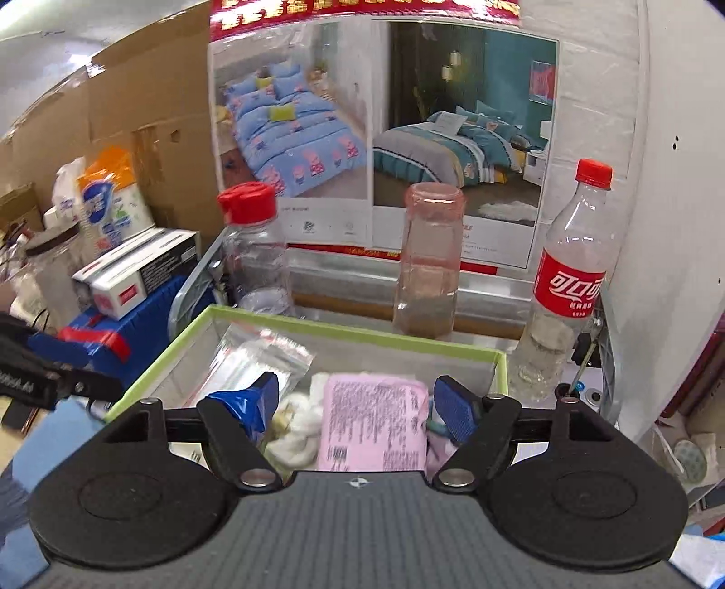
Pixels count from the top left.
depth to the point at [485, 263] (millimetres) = 396
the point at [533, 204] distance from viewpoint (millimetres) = 341
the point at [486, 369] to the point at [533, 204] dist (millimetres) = 208
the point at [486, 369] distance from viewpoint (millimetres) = 262
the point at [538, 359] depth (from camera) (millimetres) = 297
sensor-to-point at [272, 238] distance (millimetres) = 328
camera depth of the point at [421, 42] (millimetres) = 274
